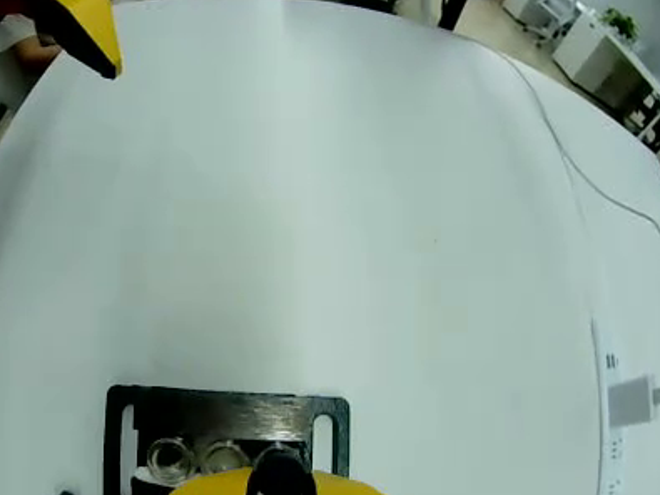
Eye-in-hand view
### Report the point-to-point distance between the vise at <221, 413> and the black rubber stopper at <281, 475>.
1.7 in

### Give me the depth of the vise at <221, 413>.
5.2 in

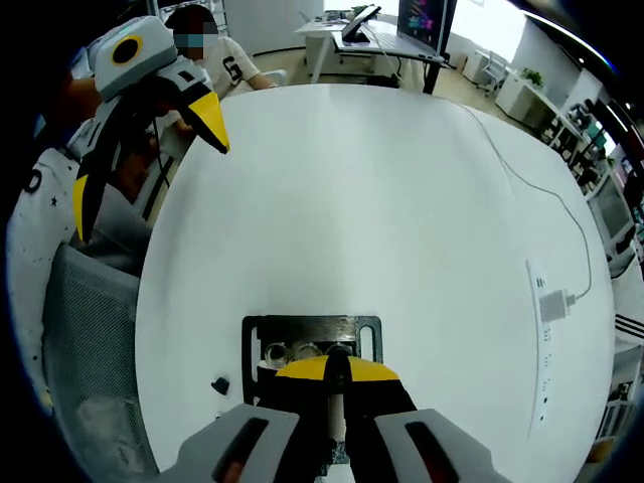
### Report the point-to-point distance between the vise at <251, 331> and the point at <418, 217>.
9.1 in

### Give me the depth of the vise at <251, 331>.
7.6 in

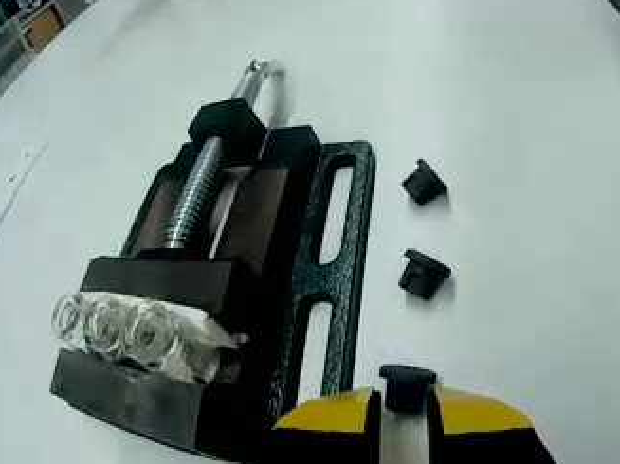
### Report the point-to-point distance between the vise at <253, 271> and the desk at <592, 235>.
5.3 in

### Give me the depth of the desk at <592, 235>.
5.3 in

